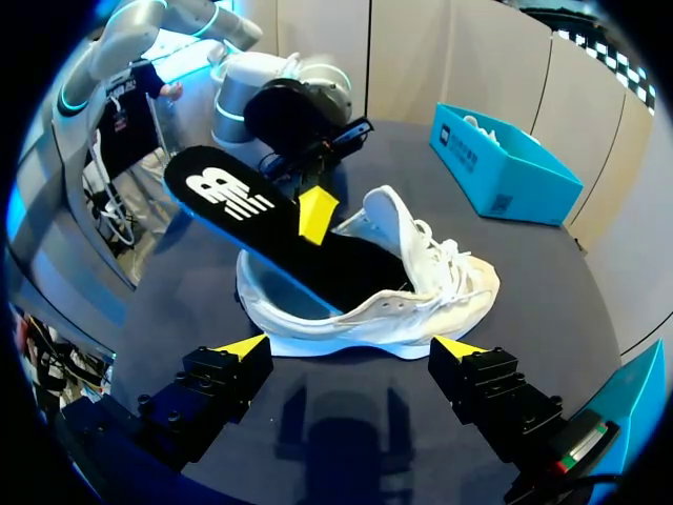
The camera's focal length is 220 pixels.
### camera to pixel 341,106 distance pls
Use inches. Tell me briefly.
The estimated depth of pixel 341,106 from the camera is 9.0 inches.

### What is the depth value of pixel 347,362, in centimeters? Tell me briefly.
The distance between the lens and pixel 347,362 is 21.9 centimeters.

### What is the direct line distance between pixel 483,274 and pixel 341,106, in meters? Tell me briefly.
The straight-line distance between pixel 483,274 and pixel 341,106 is 0.260 meters.

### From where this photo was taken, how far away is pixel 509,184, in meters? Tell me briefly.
The camera is separated from pixel 509,184 by 0.312 meters.

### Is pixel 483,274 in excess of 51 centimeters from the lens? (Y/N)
N

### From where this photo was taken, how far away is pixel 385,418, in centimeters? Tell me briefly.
Pixel 385,418 appears at a camera distance of 17.9 centimeters.

